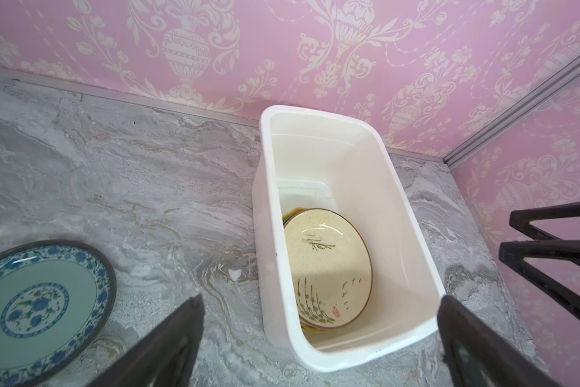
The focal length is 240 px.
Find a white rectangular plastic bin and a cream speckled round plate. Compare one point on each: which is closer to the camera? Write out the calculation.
White rectangular plastic bin: pixel (324, 164), depth ≈ 52.3 cm
Cream speckled round plate: pixel (327, 248), depth ≈ 43.3 cm
Depths: 43.3 < 52.3
Answer: cream speckled round plate
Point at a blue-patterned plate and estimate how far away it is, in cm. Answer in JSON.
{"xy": [47, 284], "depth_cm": 30.0}
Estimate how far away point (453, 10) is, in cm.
47.3
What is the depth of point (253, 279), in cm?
40.5
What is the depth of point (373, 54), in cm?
52.2
